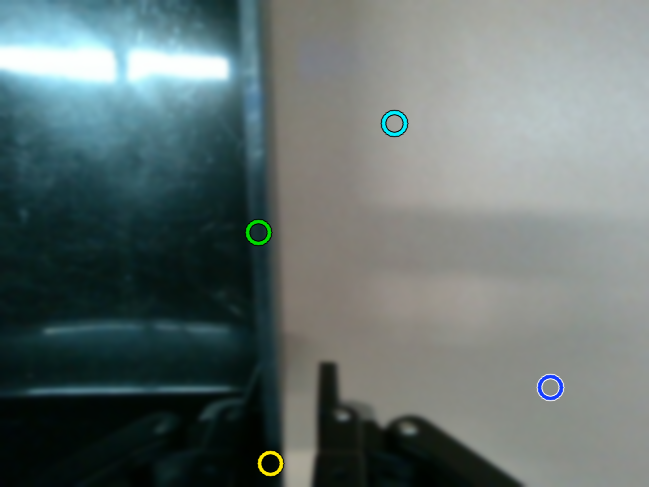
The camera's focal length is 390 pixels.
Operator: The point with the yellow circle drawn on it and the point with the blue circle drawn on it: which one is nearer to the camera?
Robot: point with the yellow circle drawn on it
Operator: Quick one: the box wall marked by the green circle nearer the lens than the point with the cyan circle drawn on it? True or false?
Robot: True.
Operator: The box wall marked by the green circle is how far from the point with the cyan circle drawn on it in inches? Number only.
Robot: 3.6
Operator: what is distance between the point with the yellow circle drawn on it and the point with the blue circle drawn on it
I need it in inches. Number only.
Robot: 6.2
